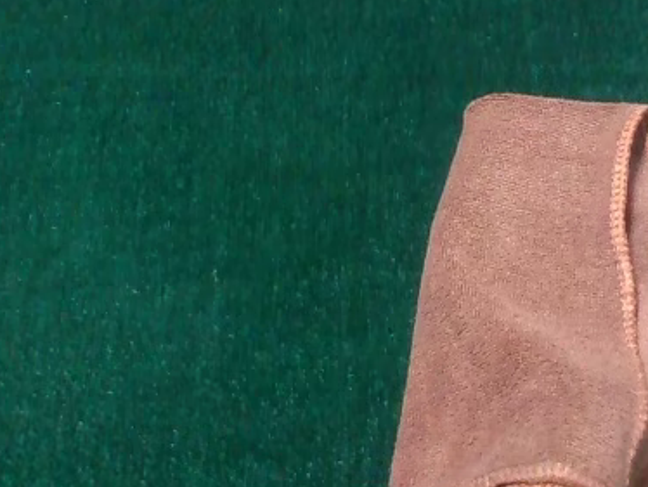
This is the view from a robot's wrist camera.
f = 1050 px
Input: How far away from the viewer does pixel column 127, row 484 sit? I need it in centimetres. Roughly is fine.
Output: Looks like 37 centimetres.
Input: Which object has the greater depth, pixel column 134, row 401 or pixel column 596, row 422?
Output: Pixel column 134, row 401, I'd say.
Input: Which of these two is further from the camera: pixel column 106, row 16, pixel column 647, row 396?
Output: Pixel column 106, row 16, by depth.
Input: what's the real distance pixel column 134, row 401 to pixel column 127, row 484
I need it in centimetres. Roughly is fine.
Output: Around 3 centimetres.
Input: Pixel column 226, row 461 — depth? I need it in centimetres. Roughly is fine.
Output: Approximately 37 centimetres.
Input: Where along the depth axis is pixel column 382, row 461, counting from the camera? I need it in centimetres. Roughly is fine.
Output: Maybe 37 centimetres.
